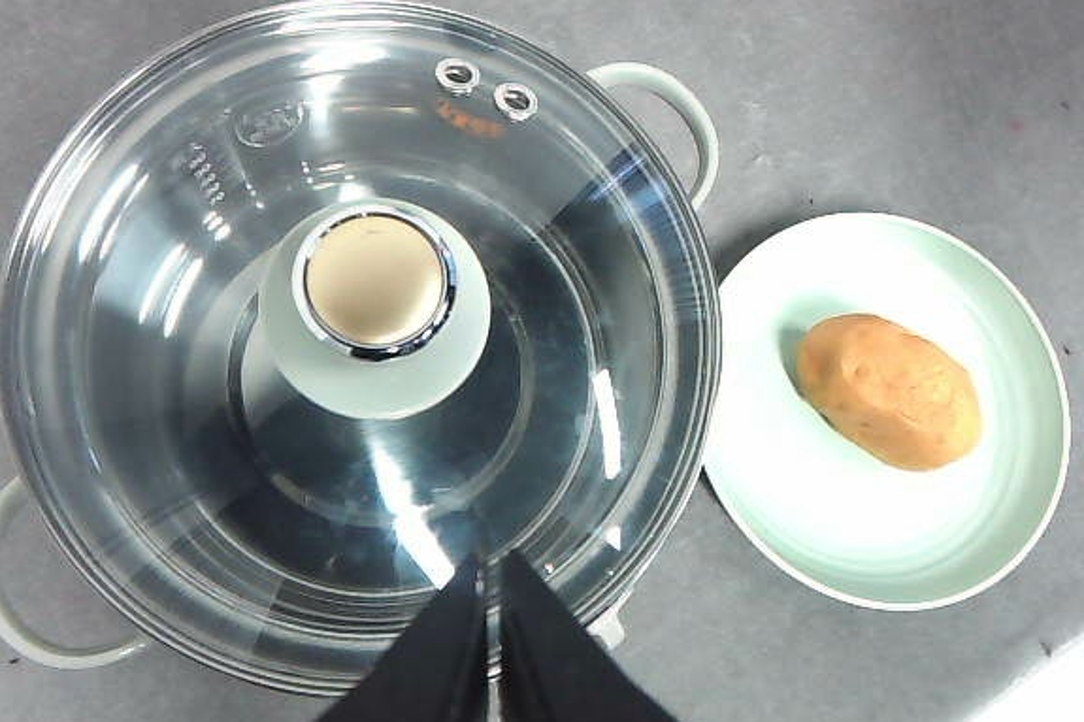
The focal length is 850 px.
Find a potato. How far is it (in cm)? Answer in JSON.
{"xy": [885, 385], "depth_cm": 41.6}
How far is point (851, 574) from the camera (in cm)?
44.2
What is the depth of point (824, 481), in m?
0.453
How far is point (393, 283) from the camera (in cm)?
24.0
